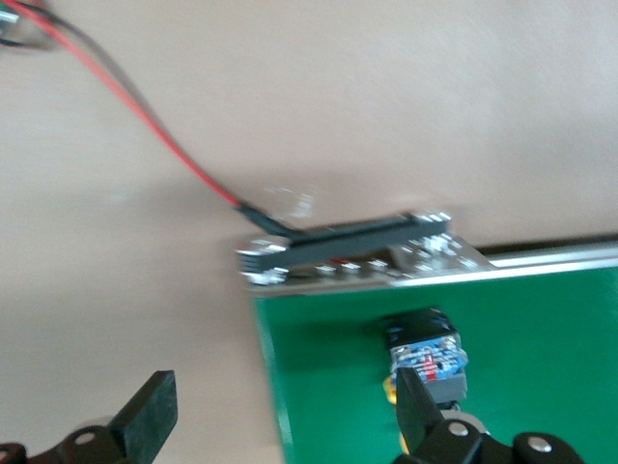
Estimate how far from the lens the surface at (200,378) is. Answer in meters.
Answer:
0.305 m
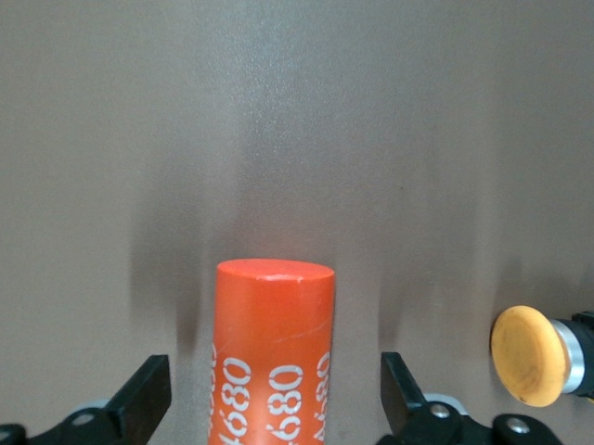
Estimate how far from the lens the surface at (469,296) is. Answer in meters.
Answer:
0.163 m
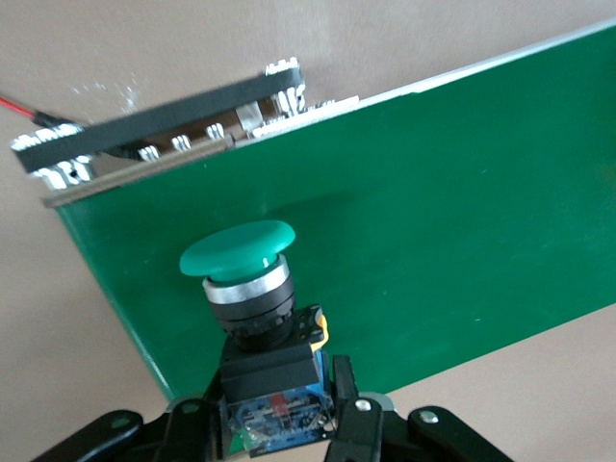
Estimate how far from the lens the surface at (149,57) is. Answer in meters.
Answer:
0.195 m
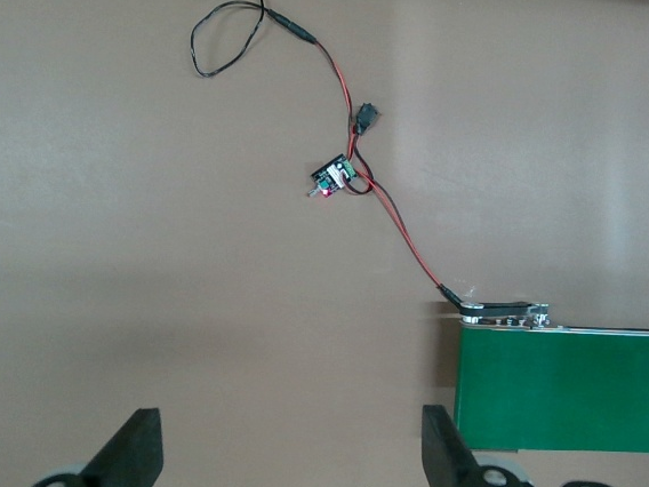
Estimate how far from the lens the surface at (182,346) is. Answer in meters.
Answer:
0.576 m
